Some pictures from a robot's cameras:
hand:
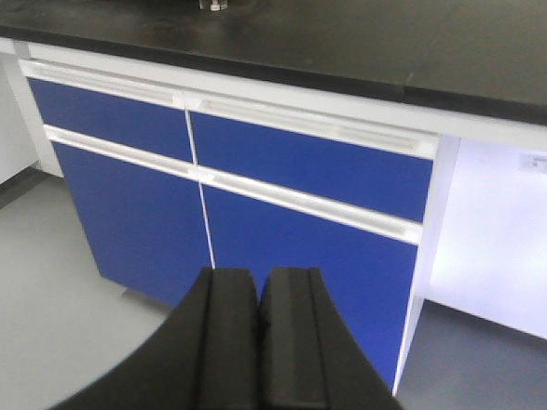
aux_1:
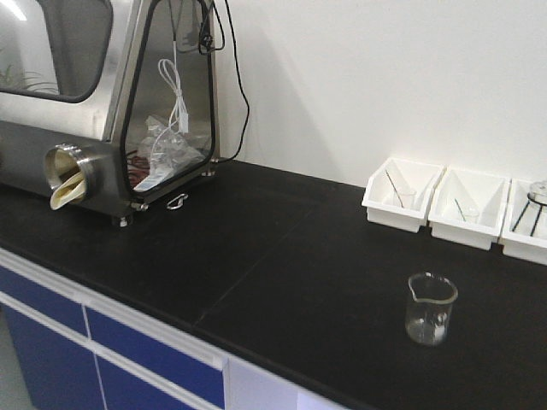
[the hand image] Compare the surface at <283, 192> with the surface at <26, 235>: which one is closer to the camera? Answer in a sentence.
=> The nearer to the camera, of the surface at <283, 192> and the surface at <26, 235>, is the surface at <283, 192>.
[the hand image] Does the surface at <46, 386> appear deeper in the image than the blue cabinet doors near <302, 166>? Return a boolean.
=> True
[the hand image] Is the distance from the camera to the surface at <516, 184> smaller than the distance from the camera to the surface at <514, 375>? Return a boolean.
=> True
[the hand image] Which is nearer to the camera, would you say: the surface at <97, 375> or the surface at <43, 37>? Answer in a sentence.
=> Of the surface at <97, 375> and the surface at <43, 37>, nearest the camera position is the surface at <43, 37>.
